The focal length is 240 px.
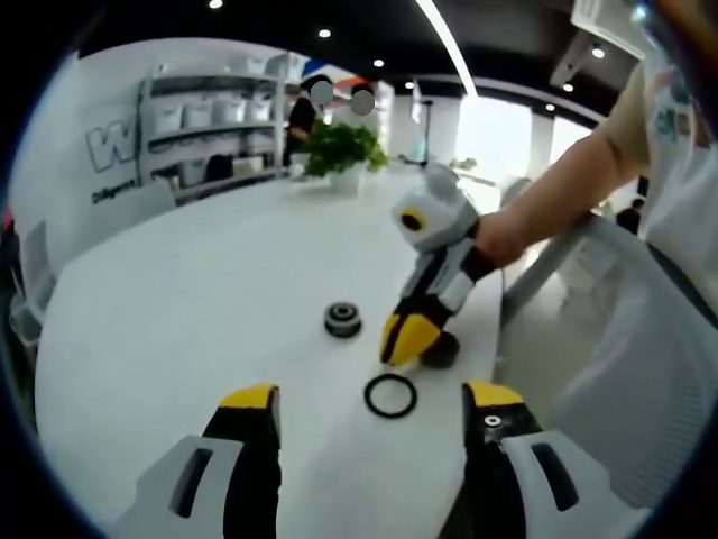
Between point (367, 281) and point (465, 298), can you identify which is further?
point (367, 281)

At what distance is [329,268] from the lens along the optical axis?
0.378 metres

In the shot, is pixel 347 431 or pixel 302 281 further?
pixel 302 281

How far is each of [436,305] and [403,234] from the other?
9.3cm

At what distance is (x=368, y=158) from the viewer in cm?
81.7

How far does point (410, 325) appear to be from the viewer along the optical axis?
0.648 ft

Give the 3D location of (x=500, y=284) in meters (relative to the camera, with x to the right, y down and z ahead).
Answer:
(0.231, 0.014, 0.365)

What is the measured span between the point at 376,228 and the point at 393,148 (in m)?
4.806

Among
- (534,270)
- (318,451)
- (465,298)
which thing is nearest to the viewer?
(318,451)

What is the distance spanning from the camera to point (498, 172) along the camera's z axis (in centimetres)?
411.3

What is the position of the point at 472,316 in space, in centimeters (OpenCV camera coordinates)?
(14.0, 5.2, 29.1)

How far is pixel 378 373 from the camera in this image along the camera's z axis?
0.214 metres

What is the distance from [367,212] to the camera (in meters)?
0.668

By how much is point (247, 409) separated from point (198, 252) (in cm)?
47.0

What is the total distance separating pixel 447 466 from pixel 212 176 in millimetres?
2432

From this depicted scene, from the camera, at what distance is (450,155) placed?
4.415 meters

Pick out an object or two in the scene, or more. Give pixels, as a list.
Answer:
- ring (367, 395)

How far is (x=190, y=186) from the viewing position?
5.217ft
